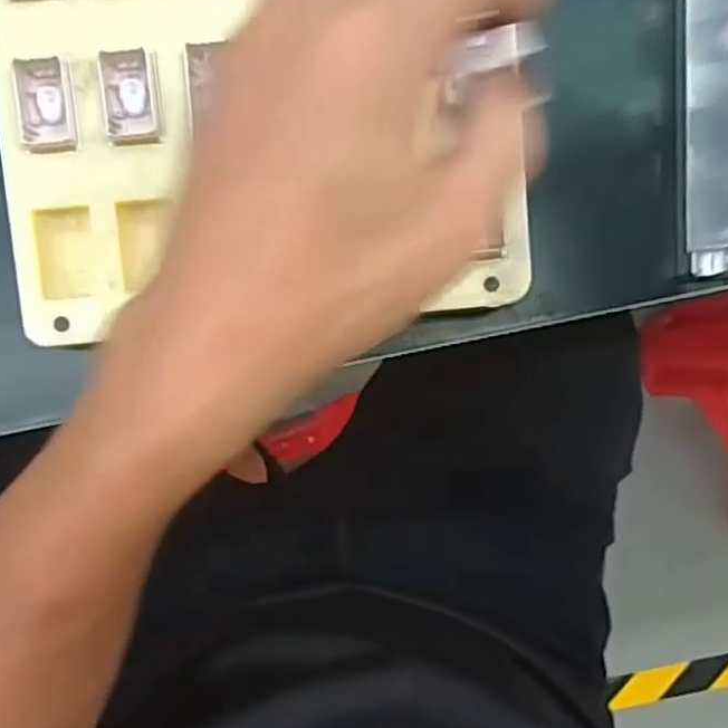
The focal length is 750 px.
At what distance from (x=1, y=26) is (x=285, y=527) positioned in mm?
262

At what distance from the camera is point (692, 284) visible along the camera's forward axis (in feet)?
1.060

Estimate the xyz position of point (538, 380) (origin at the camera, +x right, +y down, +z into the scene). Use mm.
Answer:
(99, 11, 433)

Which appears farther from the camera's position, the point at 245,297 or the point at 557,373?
the point at 557,373

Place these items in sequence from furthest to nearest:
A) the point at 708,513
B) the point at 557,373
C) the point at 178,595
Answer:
the point at 708,513 > the point at 557,373 > the point at 178,595

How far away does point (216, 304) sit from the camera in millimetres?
185

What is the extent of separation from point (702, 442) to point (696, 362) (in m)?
0.144

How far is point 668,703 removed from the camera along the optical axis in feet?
3.465

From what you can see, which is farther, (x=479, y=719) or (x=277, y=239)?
(x=479, y=719)

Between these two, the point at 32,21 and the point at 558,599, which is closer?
the point at 32,21

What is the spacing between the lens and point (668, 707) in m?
1.054

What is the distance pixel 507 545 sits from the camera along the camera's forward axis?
17.03 inches

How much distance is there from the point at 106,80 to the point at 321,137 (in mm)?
157

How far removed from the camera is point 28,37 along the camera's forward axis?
0.290 meters

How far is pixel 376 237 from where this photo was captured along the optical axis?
0.600 ft

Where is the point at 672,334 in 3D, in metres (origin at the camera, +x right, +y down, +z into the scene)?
(0.419, -0.035, 1.053)

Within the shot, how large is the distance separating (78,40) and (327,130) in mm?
165

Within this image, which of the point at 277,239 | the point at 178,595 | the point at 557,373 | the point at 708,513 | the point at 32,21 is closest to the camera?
the point at 277,239

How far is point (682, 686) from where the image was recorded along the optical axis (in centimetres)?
105.1

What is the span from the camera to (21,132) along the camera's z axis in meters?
0.293

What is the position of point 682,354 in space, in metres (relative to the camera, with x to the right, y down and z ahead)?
(0.432, -0.008, 1.048)

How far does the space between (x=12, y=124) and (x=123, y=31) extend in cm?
5.4

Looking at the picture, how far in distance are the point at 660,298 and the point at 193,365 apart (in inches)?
8.89
